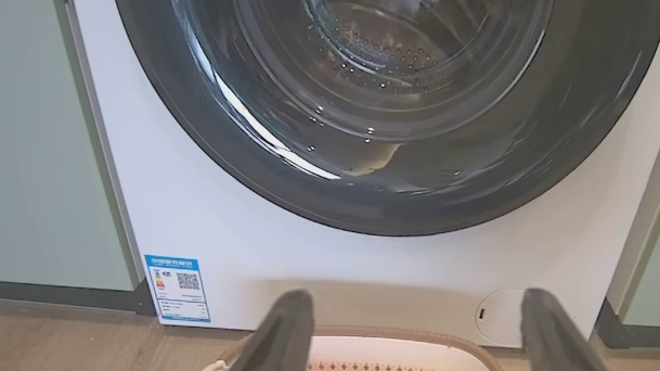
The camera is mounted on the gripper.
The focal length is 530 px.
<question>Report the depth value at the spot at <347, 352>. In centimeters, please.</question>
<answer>59.3 cm.</answer>
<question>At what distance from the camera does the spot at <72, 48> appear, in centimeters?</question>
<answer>60.5 cm.</answer>
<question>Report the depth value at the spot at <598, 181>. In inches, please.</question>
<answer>22.1 in.</answer>
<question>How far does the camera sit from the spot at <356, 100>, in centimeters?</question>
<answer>58.8 cm.</answer>
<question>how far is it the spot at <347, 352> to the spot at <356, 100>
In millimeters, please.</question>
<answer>277 mm.</answer>
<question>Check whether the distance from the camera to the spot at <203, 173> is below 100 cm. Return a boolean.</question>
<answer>True</answer>
